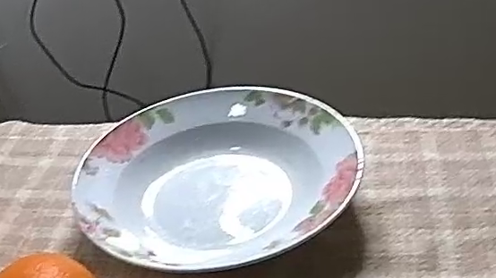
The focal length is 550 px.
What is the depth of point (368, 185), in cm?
36.1
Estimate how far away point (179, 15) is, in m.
0.669
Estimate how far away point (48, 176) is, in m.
0.389
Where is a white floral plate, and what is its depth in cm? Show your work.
Position in the image: (214, 181)
Opposite edges: (76, 214), (360, 143)
Size in pixels = √((360 − 76)² + (214 − 143)²) = 293 px
Physical size ≈ 17.6 cm
Distance = focal length × physical size ÷ size in pixels = 550 × 17.6 ÷ 293 = 33.0 cm
